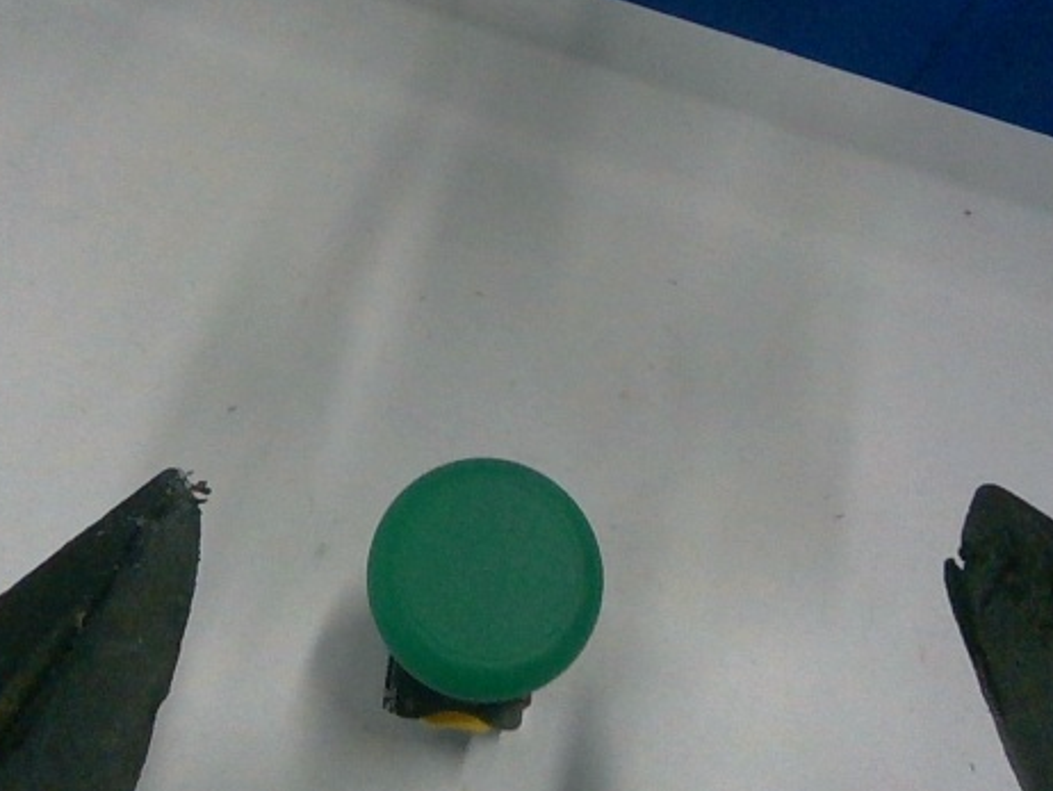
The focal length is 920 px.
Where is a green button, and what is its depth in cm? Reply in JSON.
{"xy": [484, 573], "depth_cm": 14.4}
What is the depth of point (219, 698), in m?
0.198
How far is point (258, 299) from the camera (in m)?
0.251
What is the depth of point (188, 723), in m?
0.195
